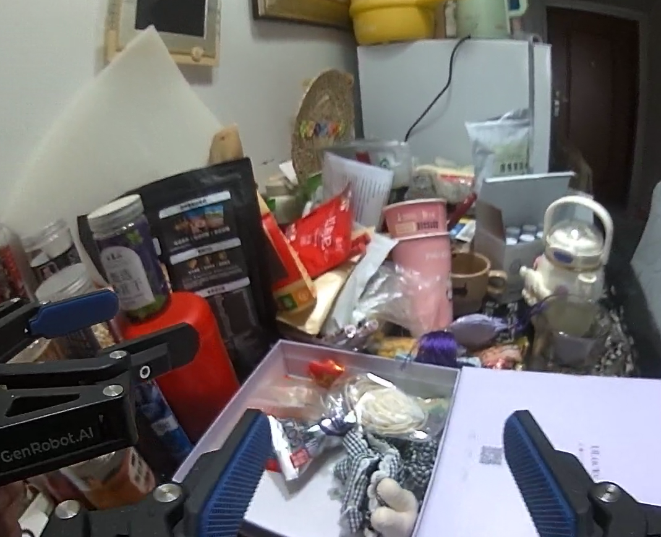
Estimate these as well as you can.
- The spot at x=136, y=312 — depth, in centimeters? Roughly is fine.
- 35cm
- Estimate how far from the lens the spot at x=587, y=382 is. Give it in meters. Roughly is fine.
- 0.30m
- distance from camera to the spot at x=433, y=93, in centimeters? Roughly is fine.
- 89cm
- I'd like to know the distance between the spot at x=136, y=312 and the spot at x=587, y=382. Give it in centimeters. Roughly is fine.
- 45cm
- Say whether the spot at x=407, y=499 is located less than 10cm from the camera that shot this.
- Nope
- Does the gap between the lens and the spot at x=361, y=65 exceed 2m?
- Nope
